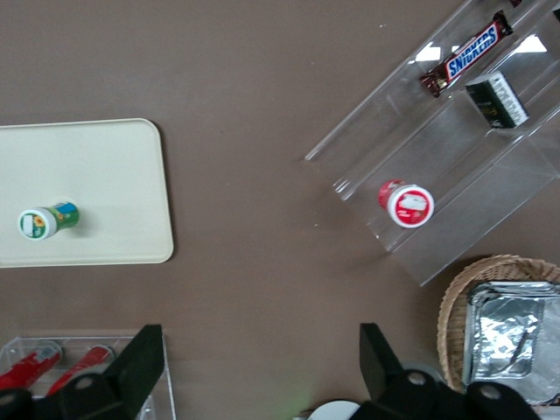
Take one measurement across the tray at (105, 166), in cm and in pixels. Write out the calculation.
True size: about 26.8 cm
Edge pixels: (83, 121), (87, 264)
Size in pixels = sqrt((87 - 83)^2 + (264 - 121)^2) = 143 px
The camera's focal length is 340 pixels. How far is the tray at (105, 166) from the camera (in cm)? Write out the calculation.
Depth = focal length * true size / size in pixels = 340 * 26.8 / 143 = 63.7 cm
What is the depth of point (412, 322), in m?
0.649
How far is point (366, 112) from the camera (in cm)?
56.9
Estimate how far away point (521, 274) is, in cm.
59.2
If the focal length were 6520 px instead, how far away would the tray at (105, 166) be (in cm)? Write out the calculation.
Depth = focal length * true size / size in pixels = 6520 * 26.8 / 143 = 1221.9 cm
